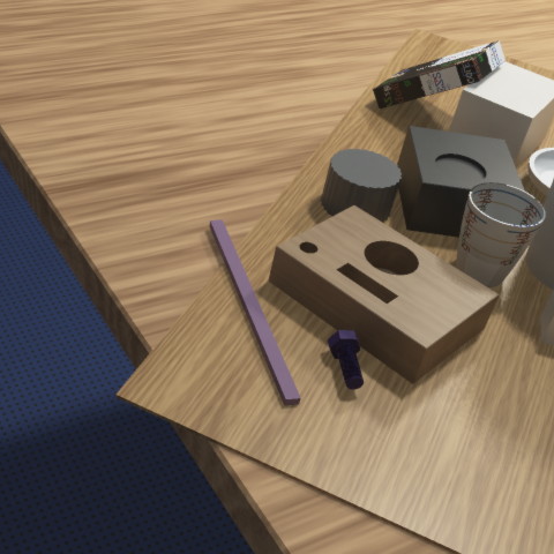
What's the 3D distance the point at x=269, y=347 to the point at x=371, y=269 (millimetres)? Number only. 81
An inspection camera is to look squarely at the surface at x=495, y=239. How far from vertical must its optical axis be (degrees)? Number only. 84
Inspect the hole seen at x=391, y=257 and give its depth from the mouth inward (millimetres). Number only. 21
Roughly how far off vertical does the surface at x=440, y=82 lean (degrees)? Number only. 0
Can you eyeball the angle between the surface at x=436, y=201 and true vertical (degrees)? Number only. 0
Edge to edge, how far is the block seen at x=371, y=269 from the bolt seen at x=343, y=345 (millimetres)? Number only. 5
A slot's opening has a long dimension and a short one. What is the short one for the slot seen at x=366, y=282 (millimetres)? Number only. 11
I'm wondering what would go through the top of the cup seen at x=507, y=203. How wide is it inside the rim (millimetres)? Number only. 45
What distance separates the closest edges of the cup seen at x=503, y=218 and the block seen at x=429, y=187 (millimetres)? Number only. 14
